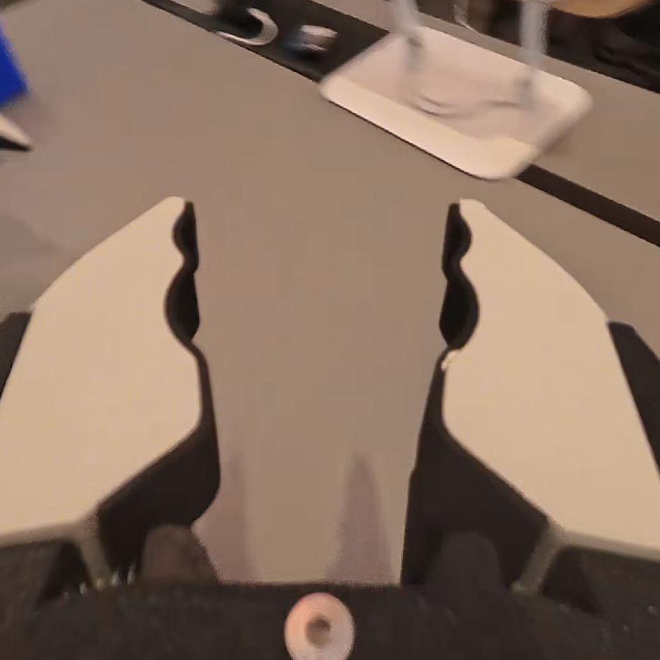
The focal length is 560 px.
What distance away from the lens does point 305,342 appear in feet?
1.35

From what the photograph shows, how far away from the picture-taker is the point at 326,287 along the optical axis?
1.427 feet

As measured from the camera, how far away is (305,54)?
60.3 centimetres

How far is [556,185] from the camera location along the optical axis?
18.29 inches

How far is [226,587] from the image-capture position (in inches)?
2.23

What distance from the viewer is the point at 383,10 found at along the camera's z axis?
63.8cm

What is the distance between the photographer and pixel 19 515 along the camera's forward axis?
0.214ft
